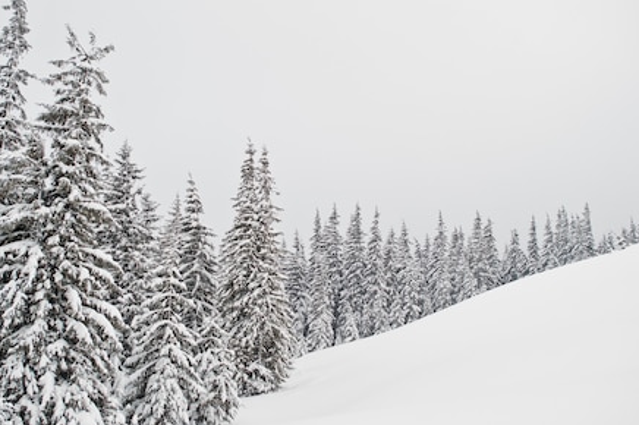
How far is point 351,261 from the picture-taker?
2442 inches

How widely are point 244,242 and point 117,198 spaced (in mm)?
9474

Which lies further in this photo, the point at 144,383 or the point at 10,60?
the point at 144,383

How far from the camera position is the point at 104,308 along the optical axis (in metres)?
14.0

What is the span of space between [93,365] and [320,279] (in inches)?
1671

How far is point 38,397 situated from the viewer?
505 inches

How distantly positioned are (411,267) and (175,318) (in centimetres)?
4982

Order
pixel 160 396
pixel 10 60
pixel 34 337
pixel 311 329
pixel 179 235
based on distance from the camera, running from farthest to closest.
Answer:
pixel 311 329 > pixel 179 235 > pixel 160 396 > pixel 10 60 > pixel 34 337

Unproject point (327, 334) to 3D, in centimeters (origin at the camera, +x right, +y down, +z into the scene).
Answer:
(88, 1475, 5517)

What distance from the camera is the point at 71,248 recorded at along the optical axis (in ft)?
44.9

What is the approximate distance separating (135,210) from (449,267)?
58.6 meters

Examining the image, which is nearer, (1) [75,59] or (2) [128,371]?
(1) [75,59]

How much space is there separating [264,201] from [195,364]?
13799 millimetres

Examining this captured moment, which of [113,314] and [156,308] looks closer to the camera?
[113,314]

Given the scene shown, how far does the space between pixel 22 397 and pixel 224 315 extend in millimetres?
18058

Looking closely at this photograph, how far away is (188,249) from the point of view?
23541 mm

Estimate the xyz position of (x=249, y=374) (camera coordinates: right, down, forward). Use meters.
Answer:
(-4.50, 10.38, 29.06)

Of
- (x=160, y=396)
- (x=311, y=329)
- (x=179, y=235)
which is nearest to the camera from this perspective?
(x=160, y=396)

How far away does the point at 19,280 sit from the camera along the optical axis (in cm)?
1291

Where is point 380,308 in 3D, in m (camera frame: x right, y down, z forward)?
(7.78, 12.44, 59.74)

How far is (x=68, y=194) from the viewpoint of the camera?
14.0 meters

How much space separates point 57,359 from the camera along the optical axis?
13.2 m

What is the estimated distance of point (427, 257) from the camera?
78.7m
